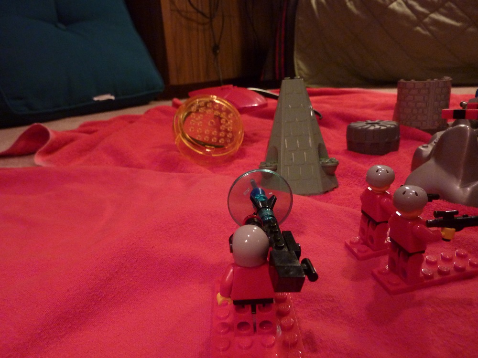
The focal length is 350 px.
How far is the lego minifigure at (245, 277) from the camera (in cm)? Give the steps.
Edges: (245, 224), (255, 331)
Real size ≈ 3.9 cm
Apparent size = √((255 - 245)² + (331 - 224)²) = 107 px
Depth = focal length × real size / apparent size = 350 × 3.9 / 107 = 12.8 cm
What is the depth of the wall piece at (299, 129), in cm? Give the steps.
Edges: (283, 79), (331, 190)
Real size ≈ 9.7 cm
Apparent size = √((331 - 283)² + (190 - 79)²) = 121 px
Depth = focal length × real size / apparent size = 350 × 9.7 / 121 = 28.1 cm
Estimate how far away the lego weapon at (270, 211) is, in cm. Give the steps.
Edges: (247, 171), (312, 281)
Real size ≈ 7.0 cm
Apparent size = √((312 - 247)² + (281 - 171)²) = 128 px
Depth = focal length × real size / apparent size = 350 × 7.0 / 128 = 19.1 cm
